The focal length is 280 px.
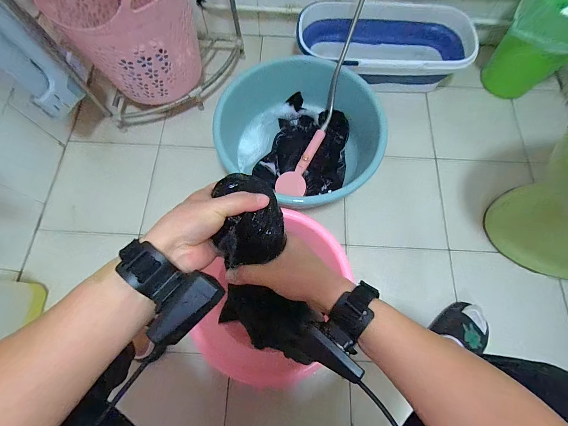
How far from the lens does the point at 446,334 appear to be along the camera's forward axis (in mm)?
663

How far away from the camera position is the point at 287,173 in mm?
807

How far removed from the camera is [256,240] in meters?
0.319

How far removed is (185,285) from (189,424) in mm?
602

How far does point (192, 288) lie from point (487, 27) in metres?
1.246

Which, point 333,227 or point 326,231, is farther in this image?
point 333,227

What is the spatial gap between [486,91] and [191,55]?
1017 mm

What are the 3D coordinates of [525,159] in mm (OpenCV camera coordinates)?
(786, -174, 907)

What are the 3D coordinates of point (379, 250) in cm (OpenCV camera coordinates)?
(27.9, 10.8, 81.2)

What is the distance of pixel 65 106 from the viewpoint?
72.6cm

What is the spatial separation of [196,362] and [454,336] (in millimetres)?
622

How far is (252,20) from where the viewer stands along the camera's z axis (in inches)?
39.00

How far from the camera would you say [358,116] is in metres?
0.809

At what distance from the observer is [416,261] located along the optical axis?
79.6 centimetres

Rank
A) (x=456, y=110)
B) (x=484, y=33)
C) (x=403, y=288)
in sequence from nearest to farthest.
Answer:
(x=403, y=288), (x=484, y=33), (x=456, y=110)

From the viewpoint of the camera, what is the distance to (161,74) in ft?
2.420

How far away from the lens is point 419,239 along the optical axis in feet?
2.696

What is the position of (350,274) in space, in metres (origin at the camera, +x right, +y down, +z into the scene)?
(0.152, 0.141, 0.640)

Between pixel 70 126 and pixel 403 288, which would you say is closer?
pixel 403 288

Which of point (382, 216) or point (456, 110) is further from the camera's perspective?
point (456, 110)

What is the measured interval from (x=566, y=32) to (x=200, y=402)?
1.353 meters

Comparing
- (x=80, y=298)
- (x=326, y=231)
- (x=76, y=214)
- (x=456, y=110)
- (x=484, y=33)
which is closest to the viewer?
(x=80, y=298)

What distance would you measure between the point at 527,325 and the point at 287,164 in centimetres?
83.6
